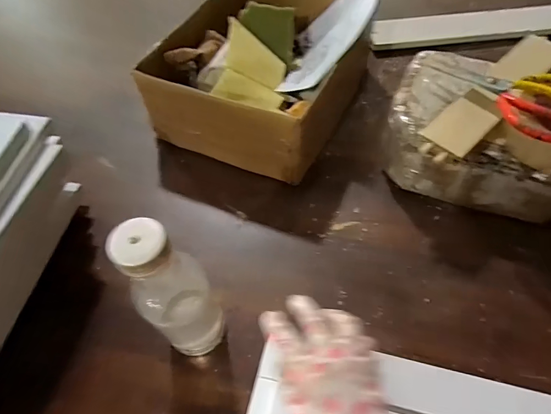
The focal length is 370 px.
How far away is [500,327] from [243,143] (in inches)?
14.93

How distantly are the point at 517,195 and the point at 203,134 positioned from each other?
0.40 meters

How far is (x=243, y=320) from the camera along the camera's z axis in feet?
1.39

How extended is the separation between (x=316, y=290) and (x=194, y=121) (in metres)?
0.27

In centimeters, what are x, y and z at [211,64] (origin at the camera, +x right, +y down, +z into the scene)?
(-8.8, -19.8, 52.9)

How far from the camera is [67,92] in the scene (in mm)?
1081

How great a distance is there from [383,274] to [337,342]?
0.16m

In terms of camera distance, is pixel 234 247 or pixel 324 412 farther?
pixel 234 247

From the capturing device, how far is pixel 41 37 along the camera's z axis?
39.65 inches

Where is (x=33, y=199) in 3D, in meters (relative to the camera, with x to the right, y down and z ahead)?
(-0.243, -0.008, 0.382)

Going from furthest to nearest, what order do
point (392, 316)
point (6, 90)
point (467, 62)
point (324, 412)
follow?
point (6, 90) > point (467, 62) > point (392, 316) > point (324, 412)

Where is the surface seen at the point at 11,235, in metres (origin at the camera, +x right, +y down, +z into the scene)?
(-0.251, 0.028, 0.362)

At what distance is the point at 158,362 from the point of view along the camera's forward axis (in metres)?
0.39

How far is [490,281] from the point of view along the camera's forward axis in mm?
438

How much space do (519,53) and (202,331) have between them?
0.54m

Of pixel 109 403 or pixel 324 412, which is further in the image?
pixel 109 403

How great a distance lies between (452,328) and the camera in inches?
16.13

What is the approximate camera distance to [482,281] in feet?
1.44

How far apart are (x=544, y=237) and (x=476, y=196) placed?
10.9cm

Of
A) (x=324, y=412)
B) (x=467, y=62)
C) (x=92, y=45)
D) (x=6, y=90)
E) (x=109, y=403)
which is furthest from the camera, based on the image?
(x=92, y=45)

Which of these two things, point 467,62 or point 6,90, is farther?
point 6,90

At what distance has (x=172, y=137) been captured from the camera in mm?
540

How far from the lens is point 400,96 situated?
484mm
